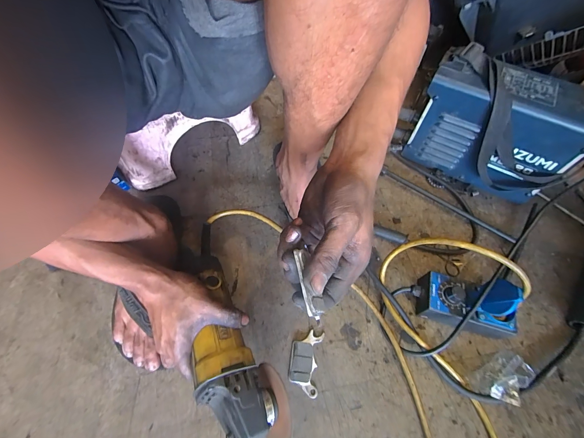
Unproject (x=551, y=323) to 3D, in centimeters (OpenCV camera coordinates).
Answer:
(39.0, 15.7, 41.9)

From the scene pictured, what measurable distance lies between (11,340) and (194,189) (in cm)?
33.8

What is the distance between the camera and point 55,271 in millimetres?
438

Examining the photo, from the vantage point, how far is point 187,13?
0.738 ft

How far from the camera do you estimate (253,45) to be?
266 millimetres

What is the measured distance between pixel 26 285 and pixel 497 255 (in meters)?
0.66

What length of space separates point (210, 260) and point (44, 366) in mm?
262

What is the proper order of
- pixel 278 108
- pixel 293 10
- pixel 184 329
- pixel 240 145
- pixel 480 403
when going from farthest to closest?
1. pixel 278 108
2. pixel 240 145
3. pixel 480 403
4. pixel 184 329
5. pixel 293 10

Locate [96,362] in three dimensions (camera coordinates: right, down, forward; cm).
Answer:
(-26.6, 19.6, 37.7)

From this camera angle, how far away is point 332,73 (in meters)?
0.22

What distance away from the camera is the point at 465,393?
0.36m

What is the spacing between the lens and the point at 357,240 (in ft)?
0.75

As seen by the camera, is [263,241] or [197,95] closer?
[197,95]

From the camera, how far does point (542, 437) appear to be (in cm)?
35.1

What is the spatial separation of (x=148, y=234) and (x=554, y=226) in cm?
68.1

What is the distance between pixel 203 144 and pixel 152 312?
1.263ft

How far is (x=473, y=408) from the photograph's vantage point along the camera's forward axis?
1.194 feet

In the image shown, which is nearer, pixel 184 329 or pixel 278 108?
pixel 184 329

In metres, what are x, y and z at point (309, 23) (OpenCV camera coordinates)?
(0.011, -0.124, 0.176)

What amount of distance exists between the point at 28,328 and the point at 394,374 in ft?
1.72

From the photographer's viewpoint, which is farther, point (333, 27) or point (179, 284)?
point (179, 284)

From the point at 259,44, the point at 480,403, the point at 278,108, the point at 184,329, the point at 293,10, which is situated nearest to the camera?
the point at 293,10

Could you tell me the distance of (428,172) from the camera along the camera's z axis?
56.3 centimetres
